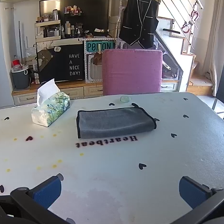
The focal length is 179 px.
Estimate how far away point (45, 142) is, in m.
0.612
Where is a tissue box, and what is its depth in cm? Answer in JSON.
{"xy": [50, 109], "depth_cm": 67.0}
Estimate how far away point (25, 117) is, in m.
0.731
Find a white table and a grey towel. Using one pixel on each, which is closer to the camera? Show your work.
White table: at (110, 167), depth: about 54.2 cm
Grey towel: at (114, 121), depth: about 71.4 cm
Depths: 54.2 < 71.4
Answer: white table
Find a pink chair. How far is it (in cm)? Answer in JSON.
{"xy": [132, 71], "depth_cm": 205.5}
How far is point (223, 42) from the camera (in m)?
2.361
